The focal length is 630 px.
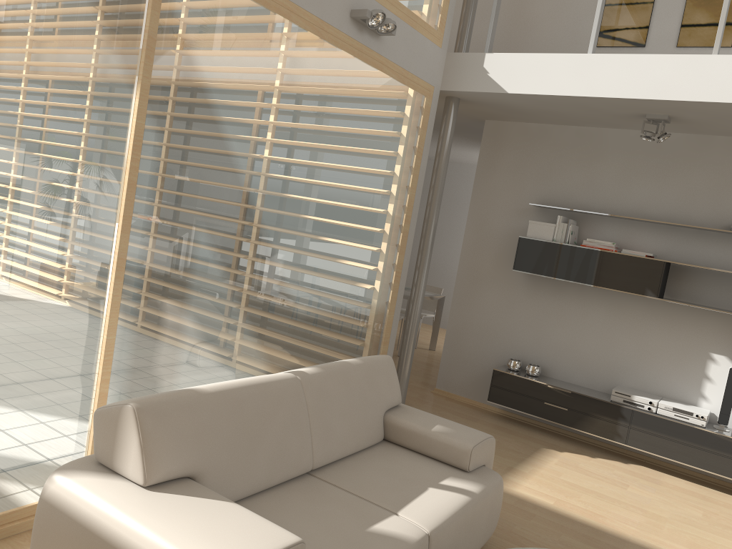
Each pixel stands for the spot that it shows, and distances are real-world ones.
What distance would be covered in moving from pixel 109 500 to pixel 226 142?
6.22 ft

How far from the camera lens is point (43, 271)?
2.64 m

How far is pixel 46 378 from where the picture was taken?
2.74m

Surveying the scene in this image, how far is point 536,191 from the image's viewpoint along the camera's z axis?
5789 mm

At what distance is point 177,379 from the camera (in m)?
3.35

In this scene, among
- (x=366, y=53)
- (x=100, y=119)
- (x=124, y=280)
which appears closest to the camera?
(x=100, y=119)

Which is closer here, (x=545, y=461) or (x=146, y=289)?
(x=146, y=289)

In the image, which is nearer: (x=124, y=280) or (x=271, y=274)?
(x=124, y=280)

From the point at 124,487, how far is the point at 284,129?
2.21 meters

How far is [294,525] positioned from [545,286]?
13.0 ft

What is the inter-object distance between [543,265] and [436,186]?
1148 mm

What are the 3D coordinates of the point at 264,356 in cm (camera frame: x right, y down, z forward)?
(-62, 51, 391)

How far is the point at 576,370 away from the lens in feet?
18.3

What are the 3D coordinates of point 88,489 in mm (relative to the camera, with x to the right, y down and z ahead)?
(-925, 717, 2116)

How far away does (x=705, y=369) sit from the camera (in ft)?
16.5

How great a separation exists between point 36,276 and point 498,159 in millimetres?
4400

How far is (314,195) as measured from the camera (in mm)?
4018

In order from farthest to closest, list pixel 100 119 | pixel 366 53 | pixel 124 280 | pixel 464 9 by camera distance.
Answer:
pixel 464 9 > pixel 366 53 > pixel 124 280 > pixel 100 119

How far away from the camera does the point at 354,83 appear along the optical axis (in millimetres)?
4143

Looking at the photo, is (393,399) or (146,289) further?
(393,399)

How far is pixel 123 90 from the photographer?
2.79 meters

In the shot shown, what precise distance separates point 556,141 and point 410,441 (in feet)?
11.4

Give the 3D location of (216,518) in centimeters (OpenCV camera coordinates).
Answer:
(-48, 78, 202)
